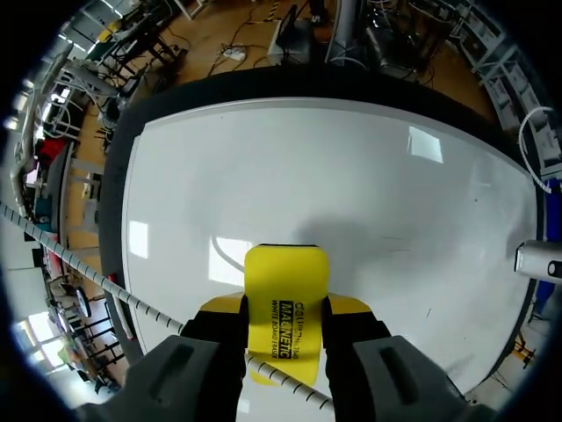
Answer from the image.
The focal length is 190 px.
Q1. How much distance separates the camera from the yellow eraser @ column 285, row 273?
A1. 9.7 centimetres

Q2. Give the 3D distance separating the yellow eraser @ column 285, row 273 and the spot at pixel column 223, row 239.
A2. 11.2 centimetres

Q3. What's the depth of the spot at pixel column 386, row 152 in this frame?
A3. 16.8 centimetres

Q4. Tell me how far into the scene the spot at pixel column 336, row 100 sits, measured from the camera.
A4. 17.8 centimetres

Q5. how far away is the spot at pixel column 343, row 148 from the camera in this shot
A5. 17.5 centimetres

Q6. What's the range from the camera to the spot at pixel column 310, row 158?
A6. 17.9 centimetres

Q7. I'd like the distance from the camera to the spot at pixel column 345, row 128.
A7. 17.5 centimetres

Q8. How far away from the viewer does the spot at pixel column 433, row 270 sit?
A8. 15.5 centimetres

